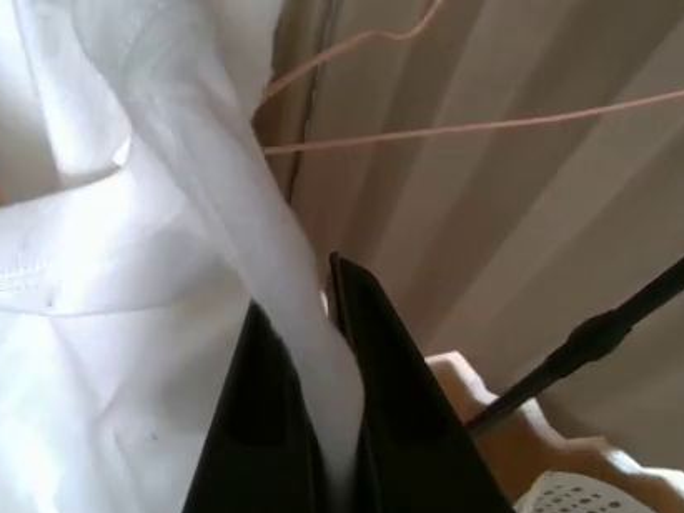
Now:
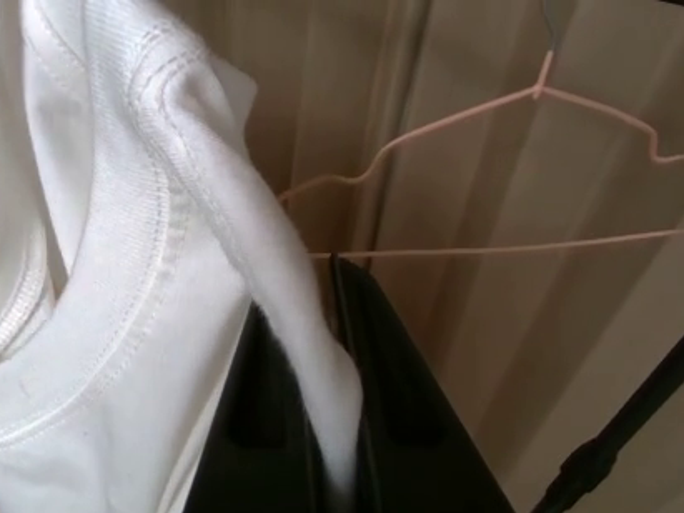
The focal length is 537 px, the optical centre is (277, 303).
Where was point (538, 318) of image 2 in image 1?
[482, 167]
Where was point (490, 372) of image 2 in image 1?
[426, 224]
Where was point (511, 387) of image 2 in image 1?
[447, 237]
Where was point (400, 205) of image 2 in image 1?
[334, 46]
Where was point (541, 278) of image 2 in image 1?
[491, 124]
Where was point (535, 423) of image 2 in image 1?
[468, 270]
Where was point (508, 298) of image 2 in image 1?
[452, 148]
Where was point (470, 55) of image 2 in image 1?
out of view
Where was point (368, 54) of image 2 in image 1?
out of view
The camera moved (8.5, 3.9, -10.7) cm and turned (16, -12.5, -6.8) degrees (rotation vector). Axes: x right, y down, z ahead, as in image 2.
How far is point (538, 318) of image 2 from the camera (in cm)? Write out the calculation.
In image 1: (482, 167)
Lens distortion: small
Corrected for the turn = (482, 167) rotated by (-16, 12.5, 6.8) degrees = (631, 348)
Shift in x = 631 - 538 = 93 px
Pixels from centre = 631 - 277 = 354 px
Depth = (focal length * move right - pixels from centre * move ahead) / shift = (537 * 8.5 - 354 * (-10.7)) / 93 = (4564.5 - (-3787.8)) / 93 = 8352.3 / 93 = 89.8 cm
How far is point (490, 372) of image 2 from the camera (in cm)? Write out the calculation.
In image 1: (426, 224)
Lens distortion: small
Corrected for the turn = (426, 224) rotated by (-16, 12.5, 6.8) degrees = (564, 402)
Shift in x = 564 - 490 = 74 px
Pixels from centre = 564 - 277 = 287 px
Depth = (focal length * move right - pixels from centre * move ahead) / shift = (537 * 8.5 - 287 * (-10.7)) / 74 = (4564.5 - (-3070.9)) / 74 = 7635.4 / 74 = 103.2 cm
